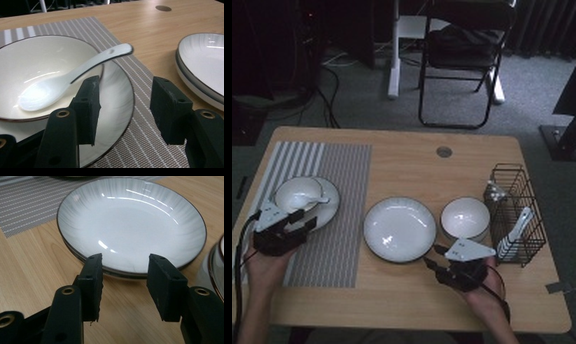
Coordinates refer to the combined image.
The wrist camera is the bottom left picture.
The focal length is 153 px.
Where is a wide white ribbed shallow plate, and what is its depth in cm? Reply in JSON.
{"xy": [130, 221], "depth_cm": 22.9}
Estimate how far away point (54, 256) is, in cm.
19.1
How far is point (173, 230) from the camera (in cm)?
21.1
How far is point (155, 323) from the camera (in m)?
0.147
